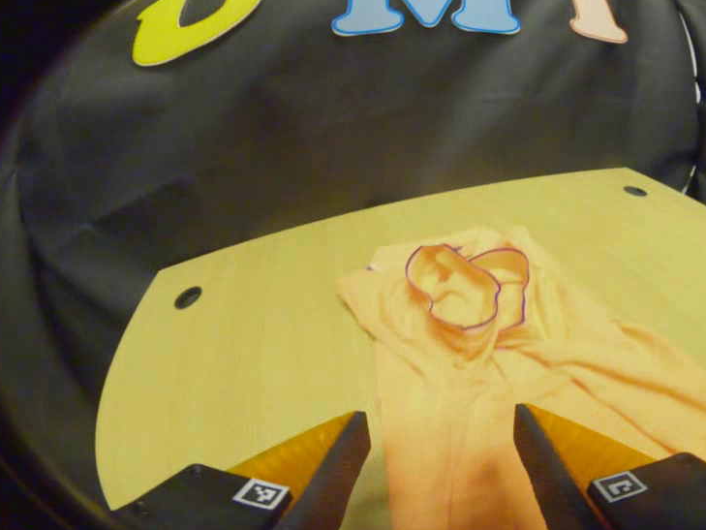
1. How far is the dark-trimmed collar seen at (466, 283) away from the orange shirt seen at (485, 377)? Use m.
approx. 0.124 m
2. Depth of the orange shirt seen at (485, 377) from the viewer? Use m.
approx. 0.215 m
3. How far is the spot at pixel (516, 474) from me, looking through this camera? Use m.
approx. 0.140 m
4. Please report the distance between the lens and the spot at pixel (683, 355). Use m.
approx. 0.145 m
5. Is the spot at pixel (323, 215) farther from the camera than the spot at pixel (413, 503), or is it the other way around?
the spot at pixel (323, 215)
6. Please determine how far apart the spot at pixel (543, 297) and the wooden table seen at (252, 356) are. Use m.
approx. 0.324 m
